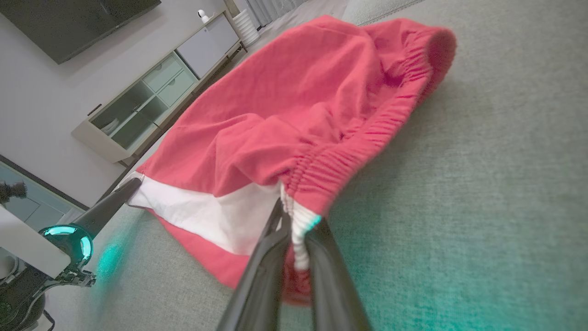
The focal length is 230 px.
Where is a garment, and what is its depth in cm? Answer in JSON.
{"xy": [294, 106], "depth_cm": 18.3}
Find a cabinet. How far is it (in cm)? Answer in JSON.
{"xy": [152, 101], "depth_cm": 187.1}
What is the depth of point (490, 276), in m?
0.078
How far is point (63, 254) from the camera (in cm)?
17.7
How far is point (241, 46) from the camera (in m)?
2.813
